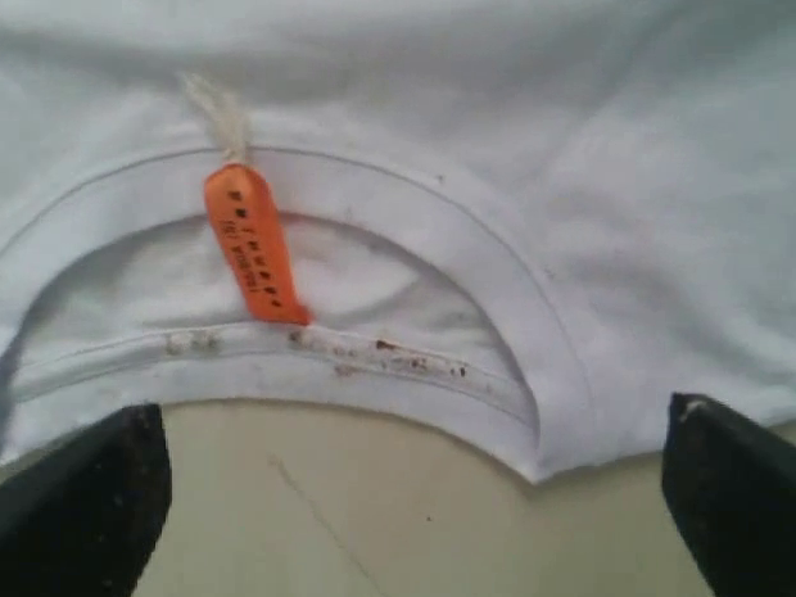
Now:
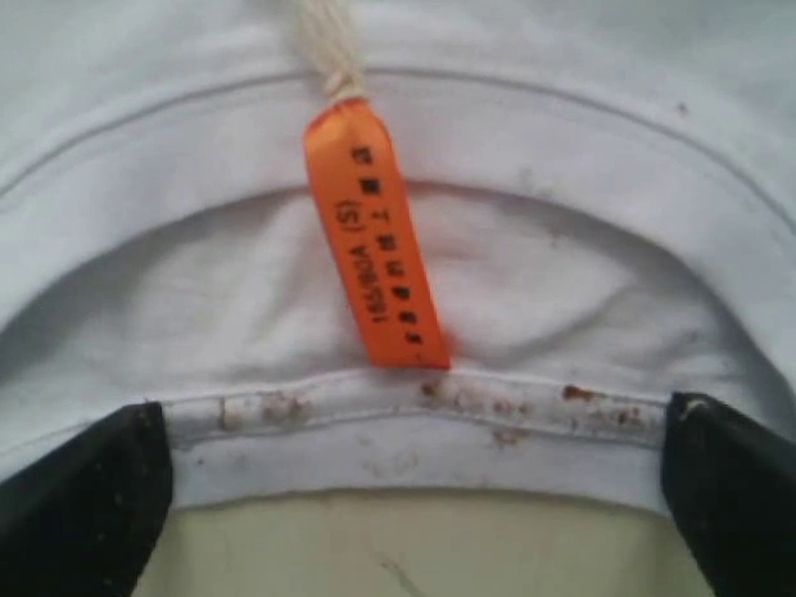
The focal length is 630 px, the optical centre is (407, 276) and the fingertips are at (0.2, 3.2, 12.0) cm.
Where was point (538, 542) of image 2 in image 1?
[370, 444]
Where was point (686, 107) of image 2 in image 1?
[443, 177]
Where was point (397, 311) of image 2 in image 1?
[264, 286]
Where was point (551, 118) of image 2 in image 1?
[363, 179]
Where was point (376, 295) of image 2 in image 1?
[250, 276]
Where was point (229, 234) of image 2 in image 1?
[177, 239]
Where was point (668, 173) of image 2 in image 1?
[432, 216]
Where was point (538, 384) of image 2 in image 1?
[360, 338]
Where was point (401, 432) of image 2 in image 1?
[278, 363]
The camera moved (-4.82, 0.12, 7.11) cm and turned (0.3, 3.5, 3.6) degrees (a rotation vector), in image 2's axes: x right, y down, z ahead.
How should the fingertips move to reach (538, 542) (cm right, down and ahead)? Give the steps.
In image 1: (370, 444)
Lens distortion: small
Corrected for the turn = (370, 444) rotated by (-0.3, -3.5, -3.6) degrees = (342, 452)
Disparity in x = 342 - 538 = -196 px
Pixels from centre = 342 - 407 = -65 px
Depth = (focal length · move right - pixels from centre · move ahead) / disparity = (630 · (-4.82) - (-65) · 7.11) / (-196) = (-3036.6 - (-462.15)) / (-196) = -2574.45 / (-196) = 13.1 cm
Right of the camera = (x - centre x) · depth / focal length = (538 - 407) · 13.1 / 630 = 2.7 cm
Down from the camera = (y - centre y) · depth / focal length = (542 - 276) · 13.1 / 630 = 5.5 cm
From the fingertips = (right, down, depth) - fingertips = (2.7, 5.5, 13.1) - (0.2, 3.2, 12.0) = (2.5, 2.3, 1.1) cm
Between the fingers? no
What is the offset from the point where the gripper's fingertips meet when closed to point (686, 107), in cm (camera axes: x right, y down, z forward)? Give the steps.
In image 1: (443, 177)
Lens distortion: small
Corrected for the turn = (443, 177) rotated by (-0.3, -3.5, -3.6) degrees = (398, 180)
Disparity in x = 398 - 686 = -288 px
Pixels from centre = 398 - 407 = -9 px
Depth = (focal length · move right - pixels from centre · move ahead) / disparity = (630 · (-4.82) - (-9) · 7.11) / (-288) = (-3036.6 - (-63.99)) / (-288) = -2972.61 / (-288) = 10.3 cm
Right of the camera = (x - centre x) · depth / focal length = (686 - 407) · 10.3 / 630 = 4.6 cm
Down from the camera = (y - centre y) · depth / focal length = (107 - 276) · 10.3 / 630 = -2.8 cm
From the fingertips = (right, down, depth) - fingertips = (4.6, -2.8, 10.3) - (0.2, 3.2, 12.0) = (4.4, -6.0, -1.7) cm
Between the fingers? no
